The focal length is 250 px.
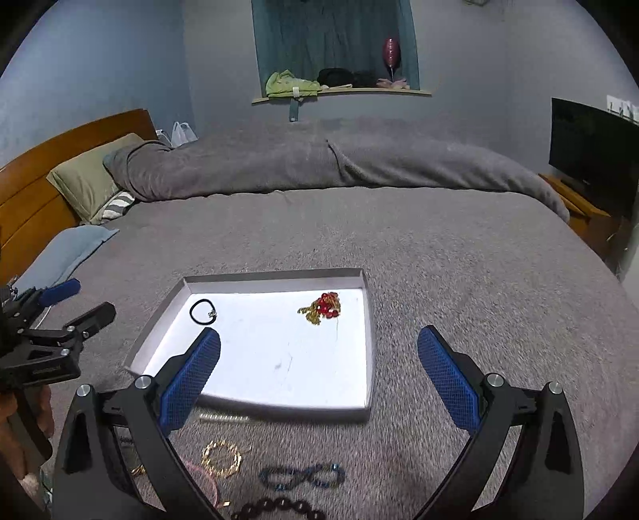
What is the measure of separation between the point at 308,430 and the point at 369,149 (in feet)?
2.316

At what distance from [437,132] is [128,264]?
129.7 cm

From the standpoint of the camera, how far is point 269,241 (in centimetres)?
48.6

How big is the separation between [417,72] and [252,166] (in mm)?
1929

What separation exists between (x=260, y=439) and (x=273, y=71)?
8.581 feet

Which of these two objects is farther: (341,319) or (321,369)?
(341,319)

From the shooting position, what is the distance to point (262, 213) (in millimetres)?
604

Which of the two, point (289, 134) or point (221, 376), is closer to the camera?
point (221, 376)

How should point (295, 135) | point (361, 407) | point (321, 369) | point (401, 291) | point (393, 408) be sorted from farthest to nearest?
point (295, 135) → point (401, 291) → point (321, 369) → point (393, 408) → point (361, 407)

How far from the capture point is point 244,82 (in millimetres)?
1763

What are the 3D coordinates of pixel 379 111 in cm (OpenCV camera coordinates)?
(55.4, -134.0, 183.8)

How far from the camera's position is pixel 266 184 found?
2.400 feet

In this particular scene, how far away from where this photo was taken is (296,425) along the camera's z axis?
0.194 metres

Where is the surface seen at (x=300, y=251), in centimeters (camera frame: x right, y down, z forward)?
(-2.9, -1.9, 44.1)

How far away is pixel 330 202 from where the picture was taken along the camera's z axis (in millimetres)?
603

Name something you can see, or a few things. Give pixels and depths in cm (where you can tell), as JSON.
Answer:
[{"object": "small charm", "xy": [203, 311], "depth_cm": 34.4}, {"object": "gold bracelet", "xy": [222, 458]}, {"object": "shallow white tray", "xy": [370, 360], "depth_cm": 22.8}, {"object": "rolled grey duvet", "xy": [320, 164], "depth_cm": 69.0}, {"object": "wooden headboard", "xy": [48, 168]}, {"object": "blue bead bracelet", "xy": [302, 477]}]

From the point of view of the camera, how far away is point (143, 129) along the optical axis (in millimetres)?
1243

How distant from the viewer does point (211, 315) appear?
0.334 m
